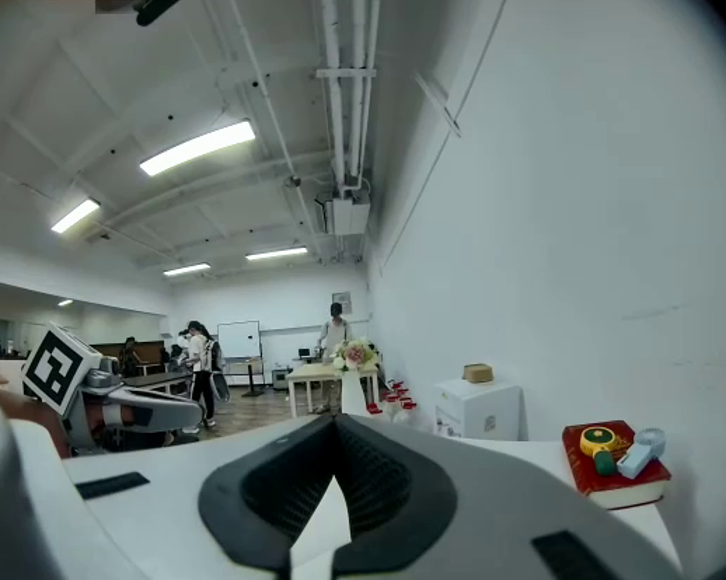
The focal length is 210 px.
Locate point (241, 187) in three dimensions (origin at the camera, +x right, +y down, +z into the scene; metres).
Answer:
(-1.764, -1.601, 2.729)

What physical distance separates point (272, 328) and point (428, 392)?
450.3 centimetres

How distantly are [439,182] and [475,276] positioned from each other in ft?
2.317

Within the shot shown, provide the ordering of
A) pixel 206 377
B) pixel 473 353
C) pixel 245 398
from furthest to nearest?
pixel 245 398, pixel 206 377, pixel 473 353

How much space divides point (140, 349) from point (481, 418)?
673.5cm

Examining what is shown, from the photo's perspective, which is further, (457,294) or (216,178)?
(216,178)

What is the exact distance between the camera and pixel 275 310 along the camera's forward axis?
5282 mm

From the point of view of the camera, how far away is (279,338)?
521.0 centimetres

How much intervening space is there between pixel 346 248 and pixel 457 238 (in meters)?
4.198

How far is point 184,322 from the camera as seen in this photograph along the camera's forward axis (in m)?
4.773

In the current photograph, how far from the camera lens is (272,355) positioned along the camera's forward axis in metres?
5.099

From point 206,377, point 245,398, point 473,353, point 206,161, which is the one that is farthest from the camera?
point 245,398

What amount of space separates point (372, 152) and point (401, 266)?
1612 millimetres

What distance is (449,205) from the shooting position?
1306mm

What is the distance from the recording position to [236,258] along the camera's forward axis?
16.210ft

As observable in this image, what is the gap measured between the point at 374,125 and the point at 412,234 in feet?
5.041

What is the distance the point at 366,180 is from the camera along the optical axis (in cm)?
292.8

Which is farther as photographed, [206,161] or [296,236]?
[296,236]

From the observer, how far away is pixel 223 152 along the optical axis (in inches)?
90.66

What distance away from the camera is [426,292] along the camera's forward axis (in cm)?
183.7

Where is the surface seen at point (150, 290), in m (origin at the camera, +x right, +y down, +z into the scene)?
(-5.685, -0.130, 4.051)

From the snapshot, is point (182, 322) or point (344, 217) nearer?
point (344, 217)

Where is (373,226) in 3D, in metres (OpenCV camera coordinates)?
(0.209, -1.201, 3.961)
